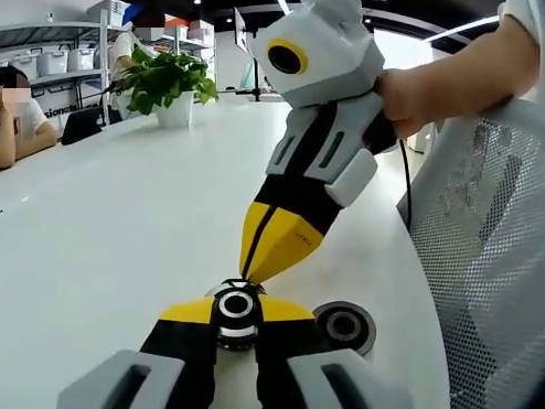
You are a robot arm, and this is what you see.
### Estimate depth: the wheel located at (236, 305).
Roughly 0.129 meters.

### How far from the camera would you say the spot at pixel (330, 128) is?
Roughly 0.144 meters.

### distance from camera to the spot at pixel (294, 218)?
Roughly 0.121 meters.

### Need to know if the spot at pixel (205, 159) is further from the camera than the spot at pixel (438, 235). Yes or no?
Yes.

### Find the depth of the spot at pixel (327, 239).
Roughly 0.216 meters.

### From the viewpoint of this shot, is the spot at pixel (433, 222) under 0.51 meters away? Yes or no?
Yes.

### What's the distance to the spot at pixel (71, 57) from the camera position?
Roughly 1.225 meters.

